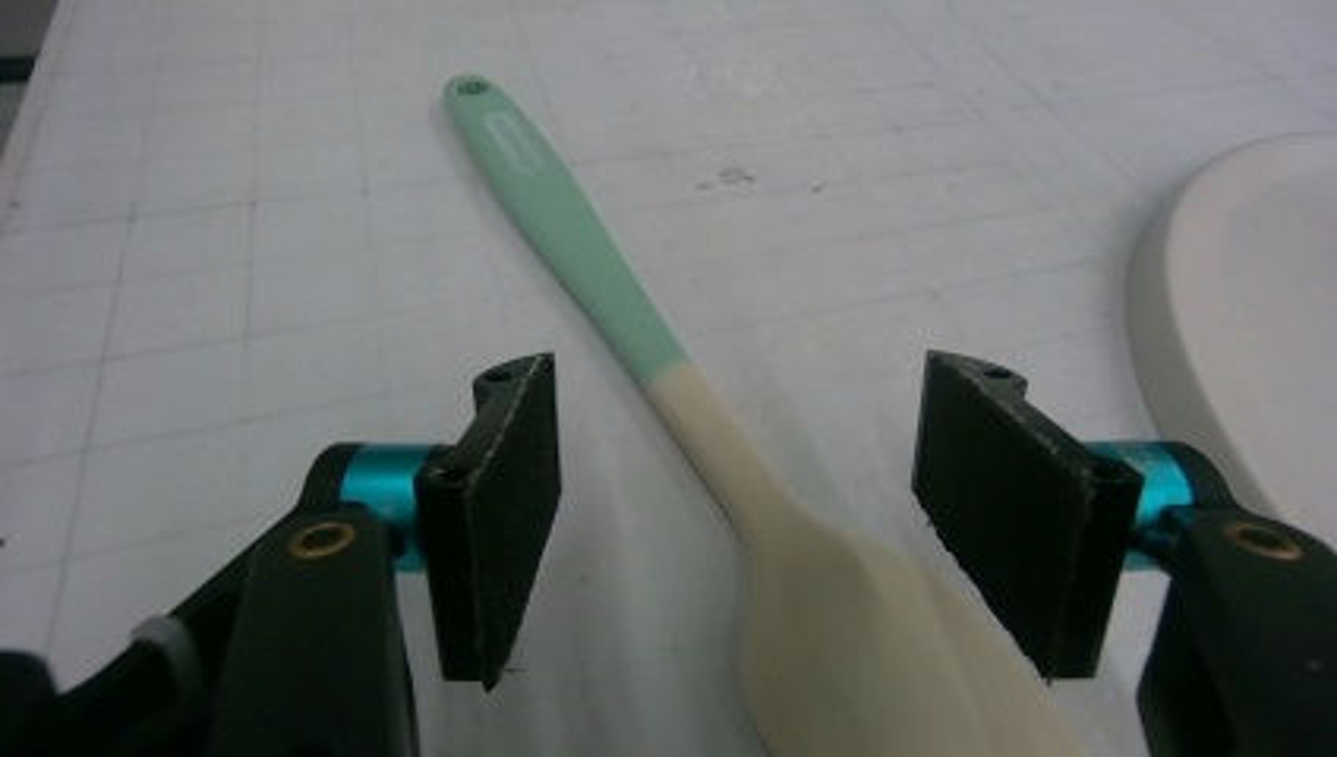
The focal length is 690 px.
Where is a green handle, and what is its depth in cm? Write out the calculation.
Position in the image: (531, 181)
Endpoints: (533, 244), (588, 206)
Size in pixels = √((588 − 533)² + (244 − 206)²) = 67 px
Physical size ≈ 1.5 cm
Depth = focal length × physical size ÷ size in pixels = 690 × 1.5 ÷ 67 = 15.4 cm
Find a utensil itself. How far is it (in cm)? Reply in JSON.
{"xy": [884, 673], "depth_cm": 8.6}
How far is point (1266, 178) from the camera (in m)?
0.177
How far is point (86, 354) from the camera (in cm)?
12.5
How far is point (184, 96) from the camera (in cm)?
17.2
